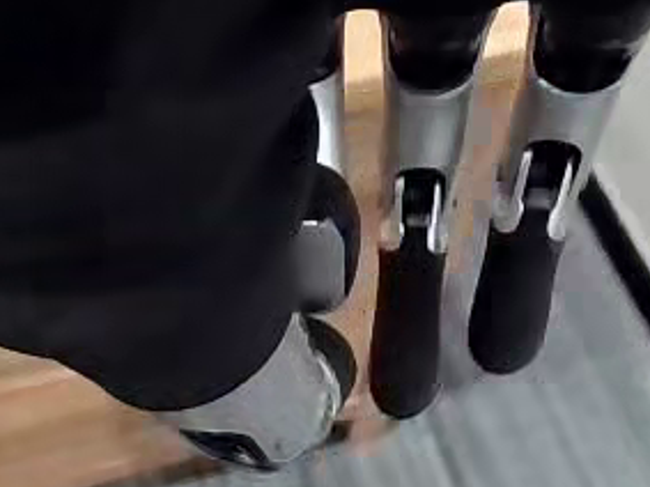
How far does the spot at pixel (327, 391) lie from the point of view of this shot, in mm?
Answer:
120 millimetres from the camera.
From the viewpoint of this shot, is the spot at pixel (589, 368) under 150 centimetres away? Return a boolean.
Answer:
true
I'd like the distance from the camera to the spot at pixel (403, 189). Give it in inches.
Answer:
The spot at pixel (403, 189) sits about 4.7 inches away.
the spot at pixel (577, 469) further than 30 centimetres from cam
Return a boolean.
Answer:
true
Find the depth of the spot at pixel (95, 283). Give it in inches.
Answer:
That's 2.5 inches.
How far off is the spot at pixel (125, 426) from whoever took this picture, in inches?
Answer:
The spot at pixel (125, 426) sits about 19.6 inches away.
